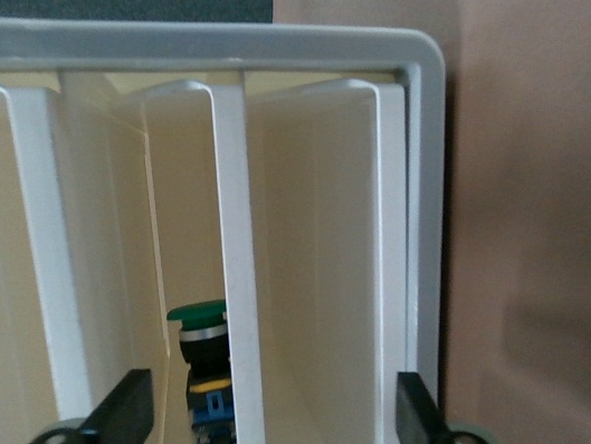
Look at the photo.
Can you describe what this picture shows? A gripper's dark fingertips are seen over a pale container with several compartments, one of which holds a green-topped push button with black, yellow and blue parts.
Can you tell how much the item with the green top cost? No, the photo doesn't show its price, so I can't tell.
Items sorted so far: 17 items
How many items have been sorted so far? 17 items
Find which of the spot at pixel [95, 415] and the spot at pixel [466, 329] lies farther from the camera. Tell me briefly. My answer is the spot at pixel [466, 329].
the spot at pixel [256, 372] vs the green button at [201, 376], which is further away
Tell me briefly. It would be the green button at [201, 376].
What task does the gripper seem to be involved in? It seems to be picking an item from, or placing one into, a divided container.
